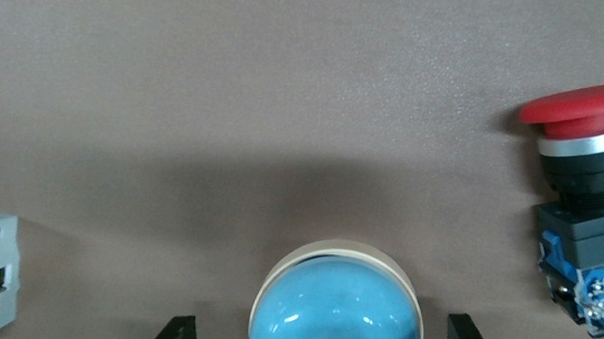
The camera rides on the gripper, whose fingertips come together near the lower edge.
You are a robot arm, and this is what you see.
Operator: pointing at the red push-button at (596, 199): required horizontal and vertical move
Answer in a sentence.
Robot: To face the red push-button at (596, 199) head-on, the hand should translate 89 millimetres right and 53 millimetres up.
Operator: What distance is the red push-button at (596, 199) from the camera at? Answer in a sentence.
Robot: Relative to the camera, the red push-button at (596, 199) sits at a depth of 134 millimetres.
